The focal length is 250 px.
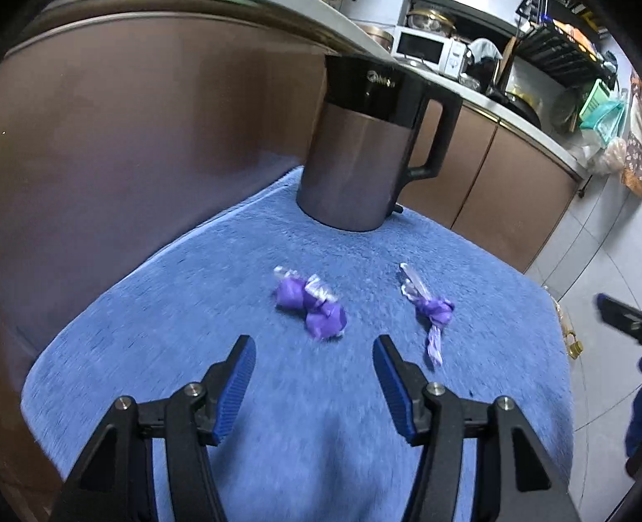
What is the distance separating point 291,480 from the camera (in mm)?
122

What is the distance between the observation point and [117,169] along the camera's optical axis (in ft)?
0.532

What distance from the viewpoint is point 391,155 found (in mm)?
298

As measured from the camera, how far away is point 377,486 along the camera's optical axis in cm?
12.5

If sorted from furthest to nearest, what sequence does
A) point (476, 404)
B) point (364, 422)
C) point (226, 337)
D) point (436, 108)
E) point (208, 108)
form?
point (436, 108) → point (208, 108) → point (226, 337) → point (364, 422) → point (476, 404)

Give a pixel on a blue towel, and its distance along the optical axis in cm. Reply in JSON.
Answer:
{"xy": [153, 326], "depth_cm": 18.4}

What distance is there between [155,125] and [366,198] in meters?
0.271

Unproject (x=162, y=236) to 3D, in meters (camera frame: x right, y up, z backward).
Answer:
(-0.185, 0.031, -0.254)

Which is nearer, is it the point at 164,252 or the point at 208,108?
the point at 208,108

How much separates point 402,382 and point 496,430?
0.040 m

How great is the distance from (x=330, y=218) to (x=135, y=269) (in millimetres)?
261

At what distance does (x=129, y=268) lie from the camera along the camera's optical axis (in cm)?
22.2

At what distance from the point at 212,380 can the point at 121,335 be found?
0.166m

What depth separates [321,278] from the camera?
10.80 inches

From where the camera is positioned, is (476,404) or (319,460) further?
(319,460)

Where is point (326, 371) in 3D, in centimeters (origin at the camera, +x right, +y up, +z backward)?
(0.5, -9.0, -19.4)

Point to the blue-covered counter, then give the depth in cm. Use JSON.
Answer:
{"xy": [318, 408], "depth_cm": 16.8}

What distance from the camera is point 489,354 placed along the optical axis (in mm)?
234

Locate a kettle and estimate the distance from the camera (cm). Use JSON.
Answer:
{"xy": [351, 160], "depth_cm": 30.1}

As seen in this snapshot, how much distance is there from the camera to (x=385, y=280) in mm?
293
